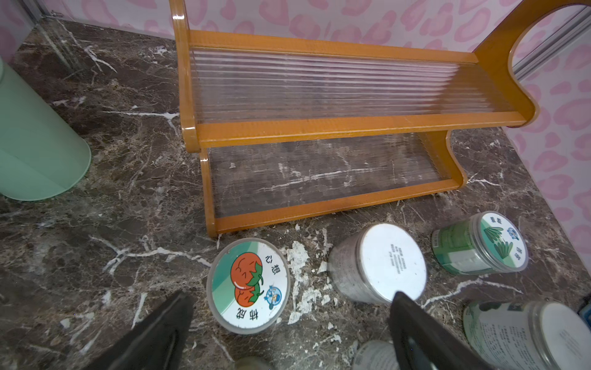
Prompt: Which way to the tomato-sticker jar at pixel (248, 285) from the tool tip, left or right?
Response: Left.

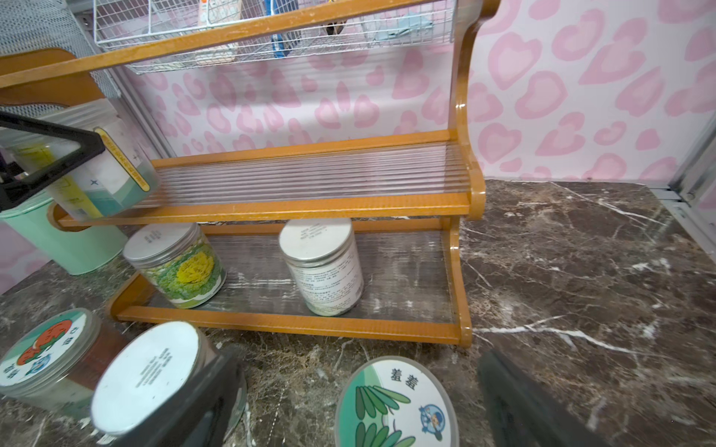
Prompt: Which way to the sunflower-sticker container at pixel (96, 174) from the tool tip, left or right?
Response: Left.

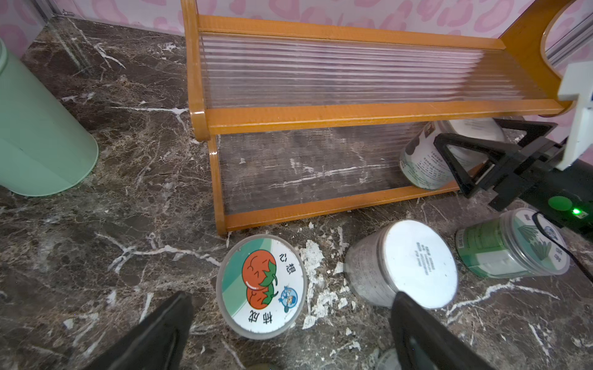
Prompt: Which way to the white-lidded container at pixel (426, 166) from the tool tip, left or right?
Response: Right.

